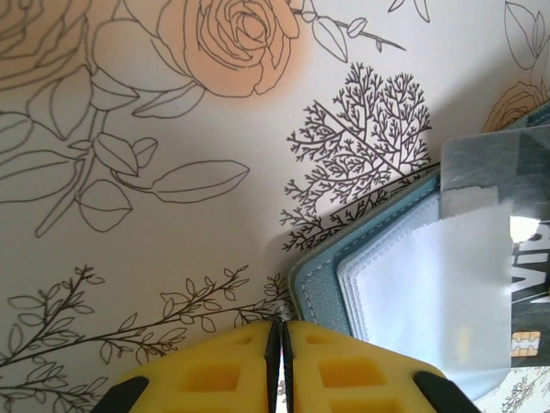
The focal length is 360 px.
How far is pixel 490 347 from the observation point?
0.122 meters

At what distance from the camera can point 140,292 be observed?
74 millimetres

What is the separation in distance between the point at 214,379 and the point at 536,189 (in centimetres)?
9.5

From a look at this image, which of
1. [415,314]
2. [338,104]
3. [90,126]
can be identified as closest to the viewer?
[90,126]

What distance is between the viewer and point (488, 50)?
10.5 centimetres

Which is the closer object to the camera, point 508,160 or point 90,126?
point 90,126

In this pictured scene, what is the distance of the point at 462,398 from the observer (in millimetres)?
56

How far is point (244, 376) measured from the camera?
64 mm

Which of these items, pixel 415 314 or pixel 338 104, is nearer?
pixel 338 104

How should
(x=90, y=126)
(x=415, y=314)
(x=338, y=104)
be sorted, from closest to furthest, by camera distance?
1. (x=90, y=126)
2. (x=338, y=104)
3. (x=415, y=314)

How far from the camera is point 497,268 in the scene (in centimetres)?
10.7

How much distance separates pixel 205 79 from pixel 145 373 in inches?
2.20

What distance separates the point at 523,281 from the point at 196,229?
0.100m

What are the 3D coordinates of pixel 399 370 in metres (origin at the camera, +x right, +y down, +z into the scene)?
(0.022, 0.029, 0.064)

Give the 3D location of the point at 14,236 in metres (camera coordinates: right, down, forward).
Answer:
(-0.045, 0.005, 0.061)

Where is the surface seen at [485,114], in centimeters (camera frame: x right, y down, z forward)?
(6.6, -2.9, 11.2)

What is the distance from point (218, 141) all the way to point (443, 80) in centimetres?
6.8

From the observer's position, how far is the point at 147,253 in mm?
72

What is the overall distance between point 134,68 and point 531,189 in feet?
0.336

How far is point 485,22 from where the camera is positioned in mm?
101

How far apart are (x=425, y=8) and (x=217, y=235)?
7.7 cm

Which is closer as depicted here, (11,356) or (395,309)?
(11,356)

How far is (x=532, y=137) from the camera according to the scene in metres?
0.092
